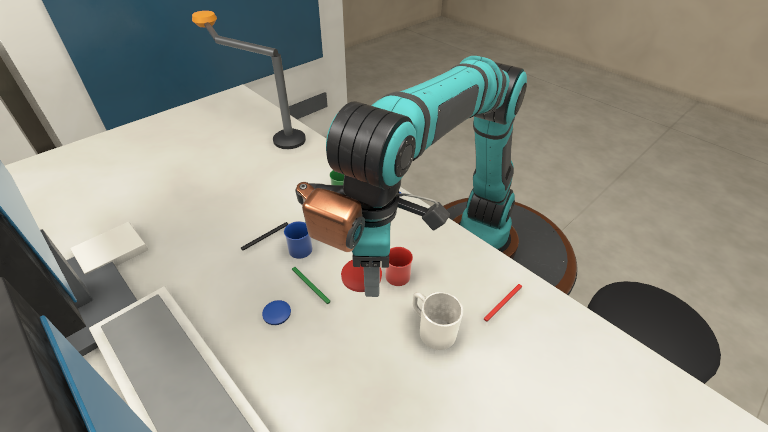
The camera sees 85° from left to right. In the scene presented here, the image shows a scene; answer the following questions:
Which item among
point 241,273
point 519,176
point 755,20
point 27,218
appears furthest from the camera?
point 755,20

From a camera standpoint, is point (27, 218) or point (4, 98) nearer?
point (27, 218)

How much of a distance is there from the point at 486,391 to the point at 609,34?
12.499 ft

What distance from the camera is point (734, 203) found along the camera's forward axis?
2472 mm

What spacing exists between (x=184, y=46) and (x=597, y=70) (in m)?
3.40

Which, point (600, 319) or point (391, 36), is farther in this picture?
point (391, 36)

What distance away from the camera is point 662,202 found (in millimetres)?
2469

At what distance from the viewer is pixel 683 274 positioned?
6.804ft

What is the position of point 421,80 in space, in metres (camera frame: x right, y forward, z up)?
(0.318, 3.591, 1.148)

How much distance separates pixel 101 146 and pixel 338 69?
5.329 feet

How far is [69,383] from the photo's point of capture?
0.31 meters

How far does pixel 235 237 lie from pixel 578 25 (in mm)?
3837

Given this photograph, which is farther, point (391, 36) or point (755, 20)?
point (391, 36)

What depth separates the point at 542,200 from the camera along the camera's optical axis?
246.7 centimetres

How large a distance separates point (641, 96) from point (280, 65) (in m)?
3.28

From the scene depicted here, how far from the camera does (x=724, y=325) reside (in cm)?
186.5

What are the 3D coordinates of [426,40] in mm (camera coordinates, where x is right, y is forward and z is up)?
(426, 4251, 1760)

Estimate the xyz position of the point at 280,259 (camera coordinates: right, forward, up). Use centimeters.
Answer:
(-25.8, 105.5, -10.8)

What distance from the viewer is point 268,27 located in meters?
2.23

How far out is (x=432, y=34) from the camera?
14.351ft

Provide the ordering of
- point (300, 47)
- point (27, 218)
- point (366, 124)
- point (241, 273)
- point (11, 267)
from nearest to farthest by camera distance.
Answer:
point (366, 124) < point (11, 267) < point (27, 218) < point (241, 273) < point (300, 47)

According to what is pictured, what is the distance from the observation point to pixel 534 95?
11.225 feet

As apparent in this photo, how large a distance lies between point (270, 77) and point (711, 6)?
3.17m
